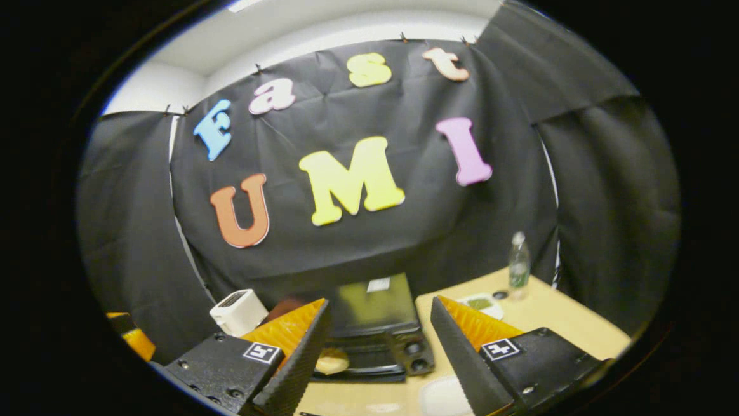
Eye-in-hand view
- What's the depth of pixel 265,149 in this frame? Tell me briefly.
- Roughly 28.4 inches.
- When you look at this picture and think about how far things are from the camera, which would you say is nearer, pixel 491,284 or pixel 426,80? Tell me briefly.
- Pixel 491,284 is nearer.
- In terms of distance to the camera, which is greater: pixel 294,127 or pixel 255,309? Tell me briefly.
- Pixel 294,127 sits farther back.
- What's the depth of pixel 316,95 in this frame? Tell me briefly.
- Pixel 316,95 sits about 29.3 inches away.
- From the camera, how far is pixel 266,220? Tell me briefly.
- Close to 27.8 inches.
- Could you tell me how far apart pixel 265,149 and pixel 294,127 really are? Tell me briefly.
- About 6.2 inches apart.
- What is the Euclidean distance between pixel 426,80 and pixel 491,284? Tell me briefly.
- Around 37.8 inches, point to point.
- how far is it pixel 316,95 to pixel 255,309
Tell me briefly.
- I'd say 40.3 inches.
